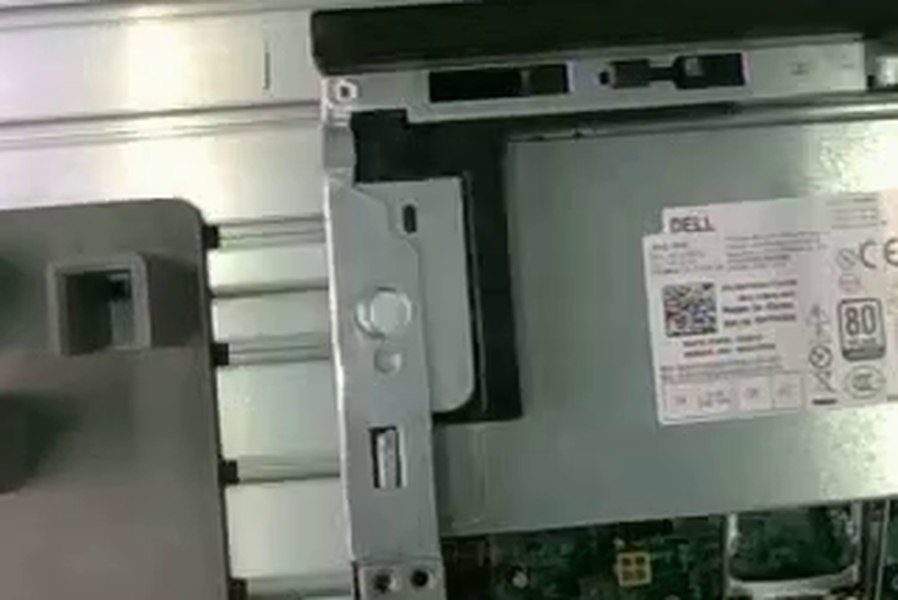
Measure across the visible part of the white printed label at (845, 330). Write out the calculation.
True span ≈ 4.2 cm
Edges: (835, 195), (852, 406)
Span in pixels = sqrt((852 - 835)^2 + (406 - 195)^2) = 212 px
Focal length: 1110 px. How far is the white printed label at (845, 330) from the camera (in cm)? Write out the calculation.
Depth = focal length * true span / span in pixels = 1110 * 4.2 / 212 = 22.0 cm
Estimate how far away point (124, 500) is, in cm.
36.5
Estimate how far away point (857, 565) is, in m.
0.354
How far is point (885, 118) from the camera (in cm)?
22.0
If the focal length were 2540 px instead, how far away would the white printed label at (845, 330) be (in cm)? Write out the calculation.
Depth = focal length * true span / span in pixels = 2540 * 4.2 / 212 = 50.3 cm
